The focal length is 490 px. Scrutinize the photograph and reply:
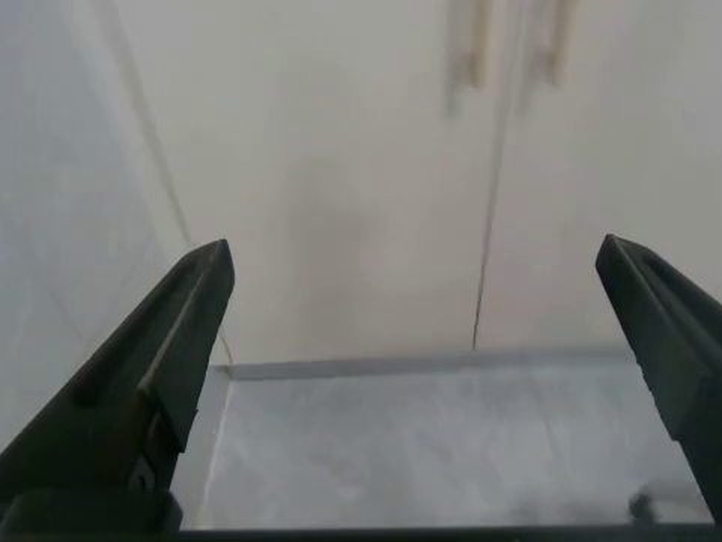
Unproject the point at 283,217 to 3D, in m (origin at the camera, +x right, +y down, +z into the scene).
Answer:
(-0.102, -0.070, 0.653)

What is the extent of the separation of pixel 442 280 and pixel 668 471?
0.47 m

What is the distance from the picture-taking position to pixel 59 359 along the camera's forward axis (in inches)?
16.08

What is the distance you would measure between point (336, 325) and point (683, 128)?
545mm

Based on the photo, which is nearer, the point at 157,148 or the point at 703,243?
the point at 157,148

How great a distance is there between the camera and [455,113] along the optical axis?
559 mm

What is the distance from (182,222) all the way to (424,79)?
13.08 inches

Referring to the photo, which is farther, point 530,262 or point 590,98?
point 530,262

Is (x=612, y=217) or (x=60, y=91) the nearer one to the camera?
(x=60, y=91)

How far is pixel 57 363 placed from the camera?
40.7 centimetres

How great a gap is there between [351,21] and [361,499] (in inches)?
25.19

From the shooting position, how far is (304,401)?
0.87 metres

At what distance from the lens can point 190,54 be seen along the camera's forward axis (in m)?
0.52

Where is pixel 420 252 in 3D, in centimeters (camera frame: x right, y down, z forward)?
(8.4, -2.7, 69.2)

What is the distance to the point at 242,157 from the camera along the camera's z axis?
23.51 inches

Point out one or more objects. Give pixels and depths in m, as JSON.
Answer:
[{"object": "cabinet doors", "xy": [352, 166], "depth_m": 0.603}]

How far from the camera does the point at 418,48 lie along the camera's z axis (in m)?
0.51

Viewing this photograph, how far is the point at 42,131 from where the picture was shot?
38.2 cm
